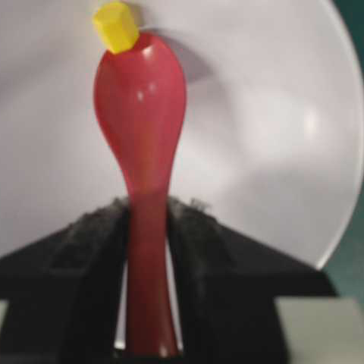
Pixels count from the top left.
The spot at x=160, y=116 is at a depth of 178 millimetres.
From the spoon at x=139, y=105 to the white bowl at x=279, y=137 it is 57 millimetres.
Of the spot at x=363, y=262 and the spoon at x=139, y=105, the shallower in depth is the spoon at x=139, y=105.
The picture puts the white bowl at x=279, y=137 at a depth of 196 millimetres.
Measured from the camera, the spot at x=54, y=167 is 211 millimetres away.
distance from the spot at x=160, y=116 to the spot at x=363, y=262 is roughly 123 millimetres
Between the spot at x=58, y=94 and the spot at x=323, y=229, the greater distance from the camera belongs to the spot at x=58, y=94.
